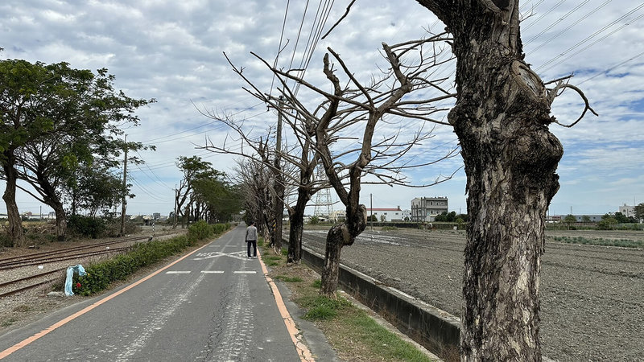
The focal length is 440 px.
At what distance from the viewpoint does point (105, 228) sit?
3825 cm

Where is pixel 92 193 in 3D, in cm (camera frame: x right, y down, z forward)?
(-2026, 110, 3856)

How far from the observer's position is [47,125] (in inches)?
827

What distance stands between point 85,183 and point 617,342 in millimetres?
39347

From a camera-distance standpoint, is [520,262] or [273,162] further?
[273,162]

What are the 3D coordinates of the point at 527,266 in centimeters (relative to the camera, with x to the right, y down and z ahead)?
(136, 57, 288)

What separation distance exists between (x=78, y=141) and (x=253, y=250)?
12.4 meters

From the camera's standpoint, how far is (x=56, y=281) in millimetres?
10164

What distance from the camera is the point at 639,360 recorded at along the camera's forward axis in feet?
20.8

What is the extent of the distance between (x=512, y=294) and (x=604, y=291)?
12.4 meters

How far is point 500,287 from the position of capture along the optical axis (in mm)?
2887

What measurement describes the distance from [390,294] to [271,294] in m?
2.91

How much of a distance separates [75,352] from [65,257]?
16.4m

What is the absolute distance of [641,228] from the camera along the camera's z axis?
6525 centimetres

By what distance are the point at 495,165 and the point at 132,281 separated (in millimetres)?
11436

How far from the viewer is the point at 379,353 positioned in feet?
18.8

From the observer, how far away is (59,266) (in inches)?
631

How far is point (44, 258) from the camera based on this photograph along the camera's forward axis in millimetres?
19031

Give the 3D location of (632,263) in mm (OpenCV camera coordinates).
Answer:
(15137, 4025, 21266)

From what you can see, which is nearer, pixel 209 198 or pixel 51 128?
pixel 51 128

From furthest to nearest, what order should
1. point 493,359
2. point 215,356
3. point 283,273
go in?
point 283,273 > point 215,356 > point 493,359

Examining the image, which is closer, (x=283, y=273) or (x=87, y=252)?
(x=283, y=273)

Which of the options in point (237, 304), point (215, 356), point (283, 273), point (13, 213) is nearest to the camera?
point (215, 356)
